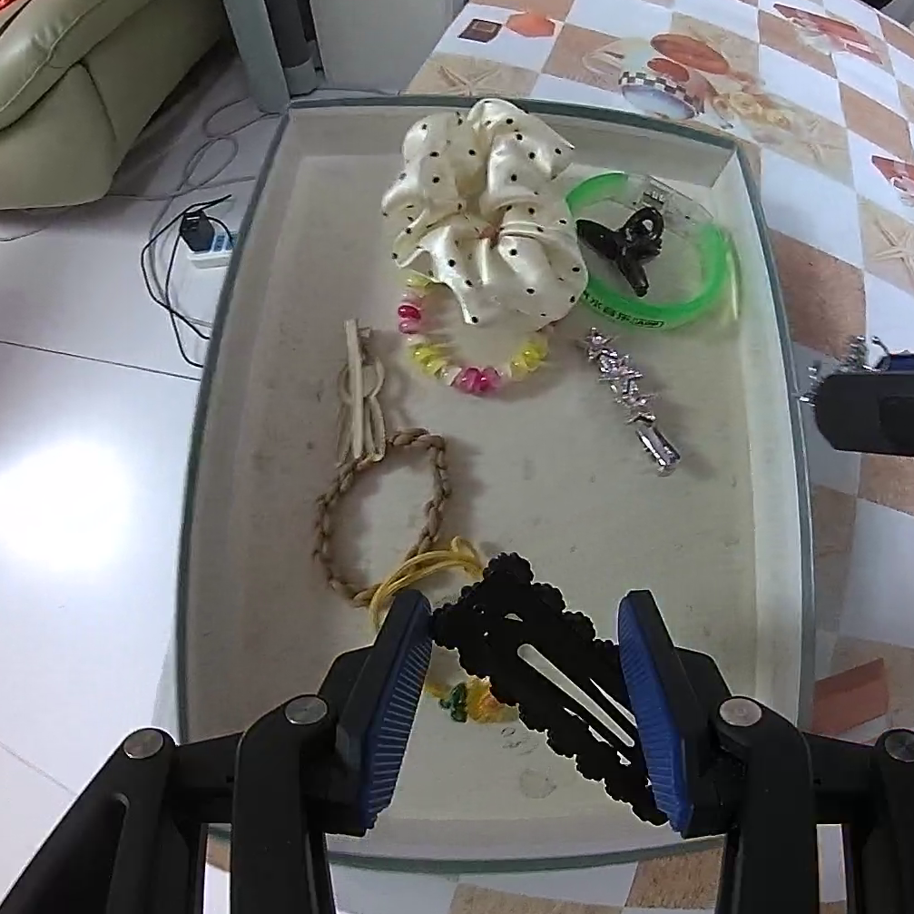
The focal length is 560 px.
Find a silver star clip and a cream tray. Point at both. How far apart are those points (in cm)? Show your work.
Silver star clip: pixel (629, 400), depth ≈ 21.2 cm
Cream tray: pixel (702, 496), depth ≈ 21.5 cm
Offset across the image ≈ 4.8 cm
Depth offset = 21.5 − 21.2 = 0.3 cm
Distance = √(offset across the image² + depth offset²) = √(4.8² + 0.3²) = 4.8 cm
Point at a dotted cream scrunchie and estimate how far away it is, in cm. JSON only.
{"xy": [484, 210], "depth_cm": 19.3}
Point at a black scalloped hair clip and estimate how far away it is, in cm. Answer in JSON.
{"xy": [547, 677], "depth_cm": 12.6}
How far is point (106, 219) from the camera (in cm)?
82.4
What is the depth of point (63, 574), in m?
0.692
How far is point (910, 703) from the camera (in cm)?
20.8
